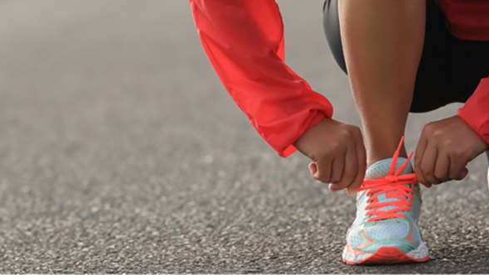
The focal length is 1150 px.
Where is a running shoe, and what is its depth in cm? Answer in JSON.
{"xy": [386, 217], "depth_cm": 109.7}
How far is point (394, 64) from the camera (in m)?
1.088
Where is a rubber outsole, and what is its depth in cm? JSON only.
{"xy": [387, 258], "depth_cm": 108.3}
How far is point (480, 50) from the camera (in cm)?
118.5
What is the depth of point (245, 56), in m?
1.097
